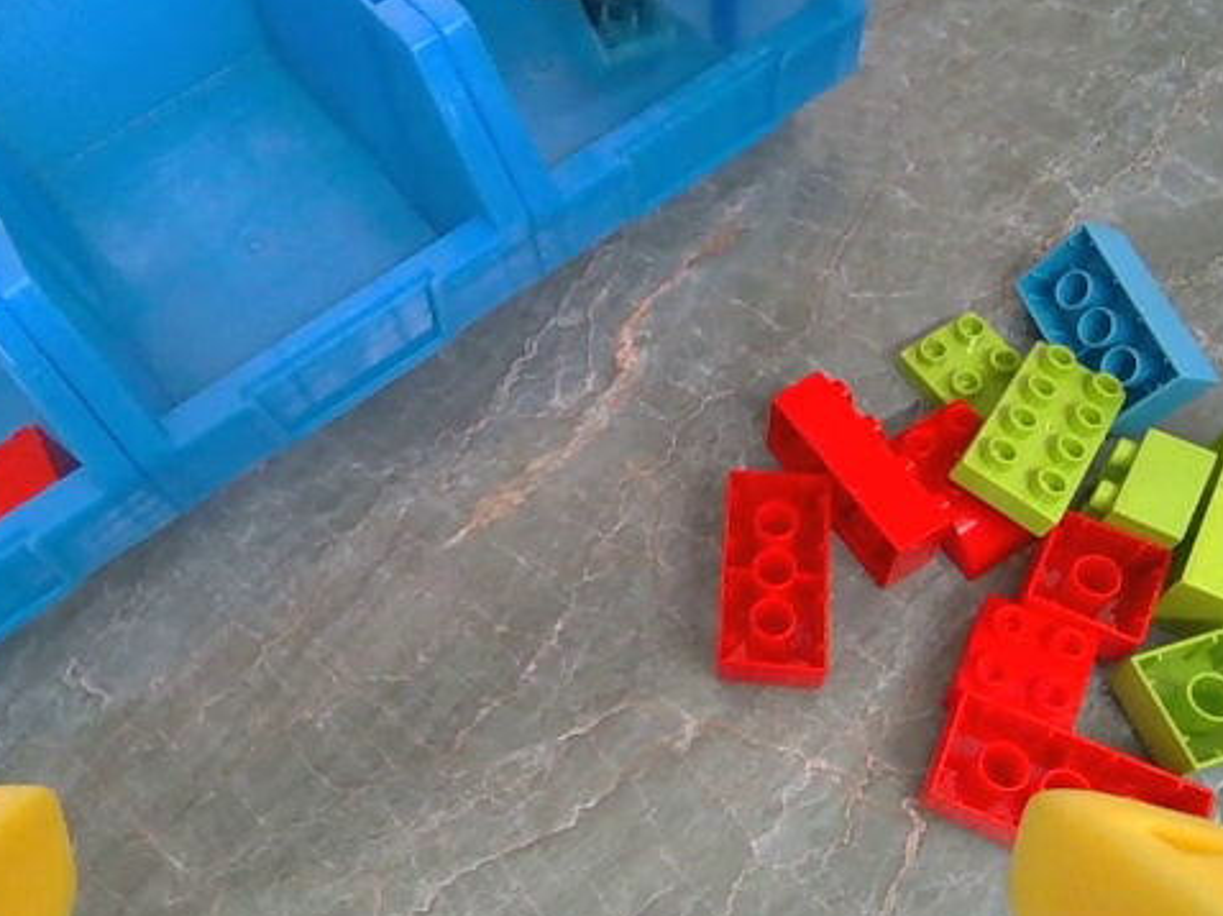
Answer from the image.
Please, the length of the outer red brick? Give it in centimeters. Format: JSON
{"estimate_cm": 6.7}
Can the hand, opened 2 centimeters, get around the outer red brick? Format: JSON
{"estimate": false}
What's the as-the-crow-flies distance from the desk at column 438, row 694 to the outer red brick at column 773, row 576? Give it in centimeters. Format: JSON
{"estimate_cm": 11.3}
